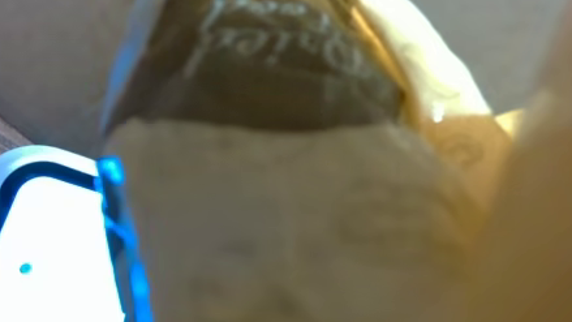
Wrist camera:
The camera depth at the surface at (71, 42) is 0.25 m.
Of the surface at (90, 14) and the surface at (8, 157), the lower depth value goes to the surface at (8, 157).
Comparing how far the surface at (91, 94) and the surface at (20, 207) are from the camera, the farther is the surface at (91, 94).
